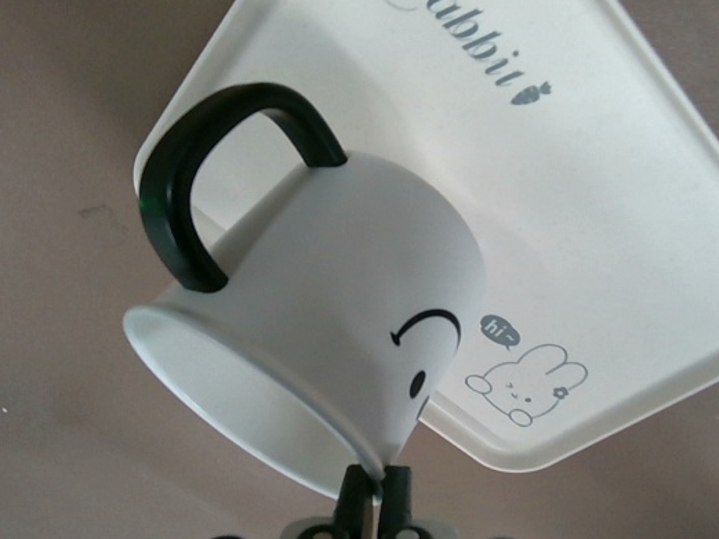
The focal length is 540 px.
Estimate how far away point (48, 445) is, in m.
0.414
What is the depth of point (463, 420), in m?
0.355
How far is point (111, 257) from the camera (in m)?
0.302
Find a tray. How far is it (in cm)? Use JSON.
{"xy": [647, 278], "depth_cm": 27.8}
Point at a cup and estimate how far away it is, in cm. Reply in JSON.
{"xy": [307, 335], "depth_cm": 13.2}
